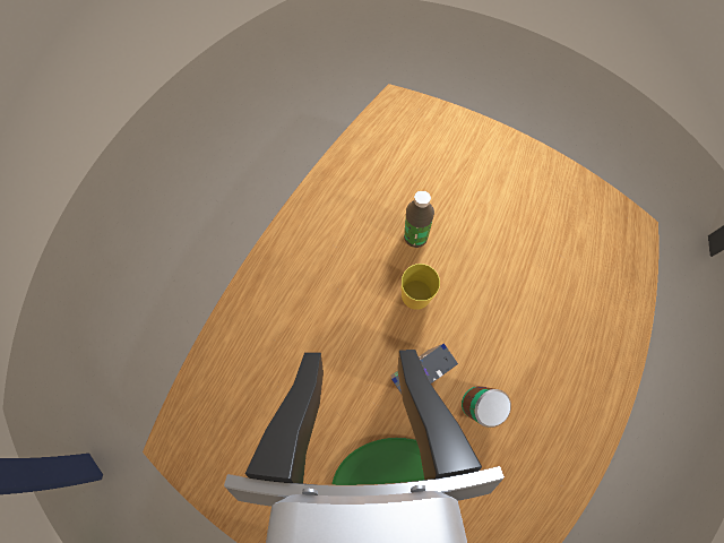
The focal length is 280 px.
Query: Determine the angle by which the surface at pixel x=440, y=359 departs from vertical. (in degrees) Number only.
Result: 90
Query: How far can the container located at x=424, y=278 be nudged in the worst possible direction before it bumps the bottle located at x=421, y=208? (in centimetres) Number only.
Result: 8
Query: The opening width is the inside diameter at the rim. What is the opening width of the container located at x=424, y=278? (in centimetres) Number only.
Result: 7
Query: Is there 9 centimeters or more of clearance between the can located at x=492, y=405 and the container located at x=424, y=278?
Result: Yep
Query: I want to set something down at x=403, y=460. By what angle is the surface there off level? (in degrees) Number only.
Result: 0
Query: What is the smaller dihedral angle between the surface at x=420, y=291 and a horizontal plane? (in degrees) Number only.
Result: 0
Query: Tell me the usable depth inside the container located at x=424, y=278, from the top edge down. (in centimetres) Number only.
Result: 10
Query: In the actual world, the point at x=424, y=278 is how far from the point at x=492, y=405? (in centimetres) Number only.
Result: 30
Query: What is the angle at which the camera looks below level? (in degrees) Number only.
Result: 70
